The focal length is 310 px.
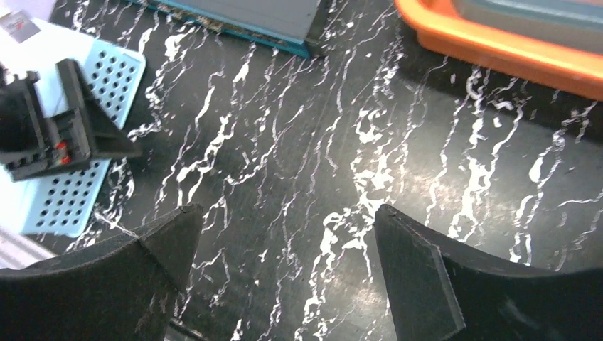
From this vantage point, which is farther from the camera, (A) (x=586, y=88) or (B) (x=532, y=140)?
(B) (x=532, y=140)

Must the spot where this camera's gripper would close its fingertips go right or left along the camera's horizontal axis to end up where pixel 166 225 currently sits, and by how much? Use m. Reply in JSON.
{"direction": "left", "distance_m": 0.041}

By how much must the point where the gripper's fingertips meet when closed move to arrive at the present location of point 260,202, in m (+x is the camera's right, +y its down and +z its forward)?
(-0.045, 0.020, 0.248)

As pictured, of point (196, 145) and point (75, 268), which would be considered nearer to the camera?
point (75, 268)

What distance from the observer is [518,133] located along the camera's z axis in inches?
13.13

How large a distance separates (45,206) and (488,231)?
54.5 centimetres

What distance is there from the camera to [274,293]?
1.252ft

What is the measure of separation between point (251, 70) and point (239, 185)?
0.515 ft

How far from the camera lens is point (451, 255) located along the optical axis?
0.082m

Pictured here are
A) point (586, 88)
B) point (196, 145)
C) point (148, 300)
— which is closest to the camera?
point (148, 300)

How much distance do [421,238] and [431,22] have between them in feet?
0.769

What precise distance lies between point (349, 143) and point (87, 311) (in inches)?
13.07

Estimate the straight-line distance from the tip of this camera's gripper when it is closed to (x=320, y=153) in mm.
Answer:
241

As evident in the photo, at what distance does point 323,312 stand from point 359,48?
12.82 inches

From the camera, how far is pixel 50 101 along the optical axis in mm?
309

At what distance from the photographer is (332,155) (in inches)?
14.99

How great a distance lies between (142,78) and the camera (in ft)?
1.511

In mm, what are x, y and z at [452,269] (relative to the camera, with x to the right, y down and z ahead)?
(36, 23, 74)

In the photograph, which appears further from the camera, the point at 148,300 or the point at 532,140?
the point at 532,140

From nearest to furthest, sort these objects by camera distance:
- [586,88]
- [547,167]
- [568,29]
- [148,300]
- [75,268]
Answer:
[75,268] → [148,300] → [568,29] → [586,88] → [547,167]

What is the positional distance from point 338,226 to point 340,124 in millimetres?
124

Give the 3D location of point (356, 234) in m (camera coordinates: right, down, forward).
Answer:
(0.064, 0.071, 0.365)

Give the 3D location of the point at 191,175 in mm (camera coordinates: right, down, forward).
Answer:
(-152, 2, 425)

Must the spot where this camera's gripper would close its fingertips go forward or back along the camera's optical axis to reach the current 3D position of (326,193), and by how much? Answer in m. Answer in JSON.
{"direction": "forward", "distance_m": 0.229}

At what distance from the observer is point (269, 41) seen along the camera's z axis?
0.398m

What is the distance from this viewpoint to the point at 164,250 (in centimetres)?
10.9

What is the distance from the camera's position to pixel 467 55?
0.326m
